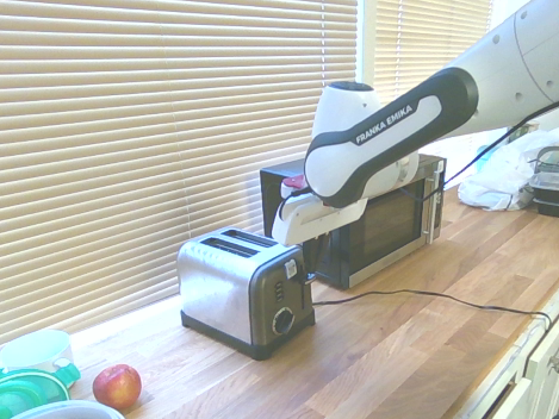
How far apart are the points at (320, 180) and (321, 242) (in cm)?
24.9
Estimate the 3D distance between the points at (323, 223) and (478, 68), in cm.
38.5
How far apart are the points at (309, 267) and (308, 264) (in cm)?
0.5
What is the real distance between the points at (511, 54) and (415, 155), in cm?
22.1
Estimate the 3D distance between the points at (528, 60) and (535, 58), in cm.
0.7
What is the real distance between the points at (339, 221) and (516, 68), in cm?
42.8
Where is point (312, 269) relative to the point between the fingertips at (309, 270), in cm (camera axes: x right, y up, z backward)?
0.8, 0.2, 1.5
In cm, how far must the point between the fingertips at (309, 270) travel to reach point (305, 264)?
1.9
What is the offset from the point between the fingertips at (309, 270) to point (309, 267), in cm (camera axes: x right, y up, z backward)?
0.1, 0.6, 1.9
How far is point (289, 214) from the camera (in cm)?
74.9
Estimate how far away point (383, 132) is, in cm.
55.8
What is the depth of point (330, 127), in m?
0.701
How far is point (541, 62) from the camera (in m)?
0.465
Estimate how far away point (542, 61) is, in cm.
46.4
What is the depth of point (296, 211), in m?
0.747
